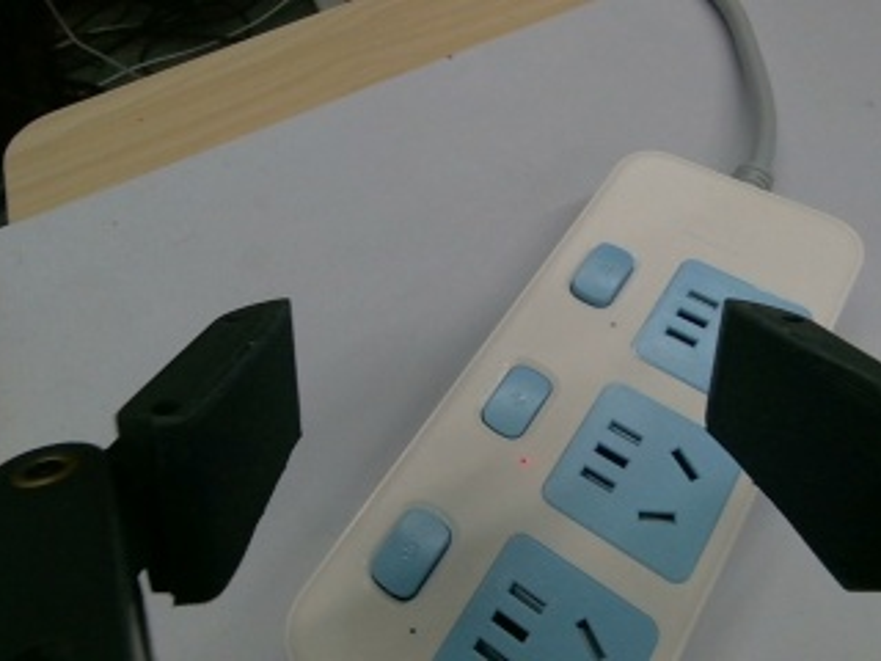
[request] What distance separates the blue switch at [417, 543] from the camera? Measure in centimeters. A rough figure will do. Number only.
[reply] 13
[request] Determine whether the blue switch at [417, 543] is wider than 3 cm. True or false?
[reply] False.
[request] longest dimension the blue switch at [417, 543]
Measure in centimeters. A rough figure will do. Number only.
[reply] 2
